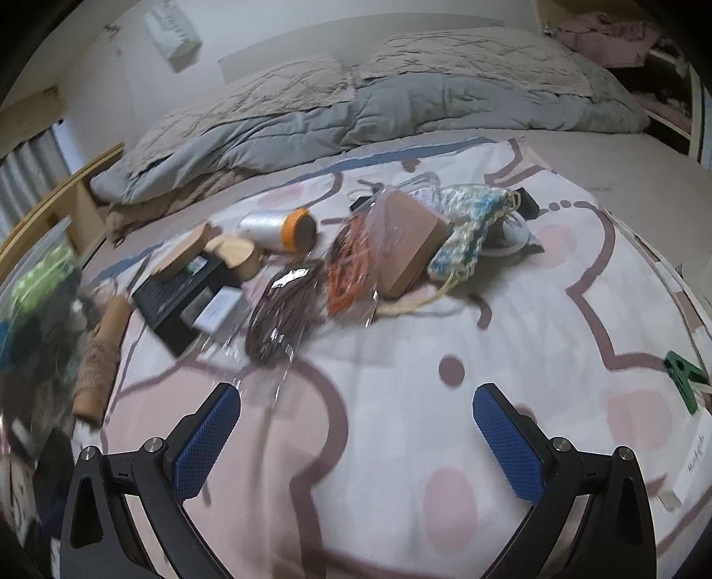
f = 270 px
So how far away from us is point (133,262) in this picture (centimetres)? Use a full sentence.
From the lens, point (133,262) is about 39.0 centimeters away.
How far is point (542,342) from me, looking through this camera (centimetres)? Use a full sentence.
Point (542,342) sits 14.9 centimeters from the camera.
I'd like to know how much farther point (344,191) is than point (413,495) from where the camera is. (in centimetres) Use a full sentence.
From the viewpoint, point (344,191) is farther than point (413,495) by approximately 21.0 centimeters.
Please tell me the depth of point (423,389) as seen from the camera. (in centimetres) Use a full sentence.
The z-distance from the camera to point (423,389) is 15.5 centimeters.
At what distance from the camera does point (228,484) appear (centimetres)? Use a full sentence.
Point (228,484) sits 13.2 centimeters from the camera.
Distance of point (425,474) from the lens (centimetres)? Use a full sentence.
The scene depth at point (425,474) is 12.0 centimeters.
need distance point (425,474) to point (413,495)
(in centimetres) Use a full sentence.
Measured in 3D, the distance from point (425,474) to point (413,495) is 1.3 centimeters.
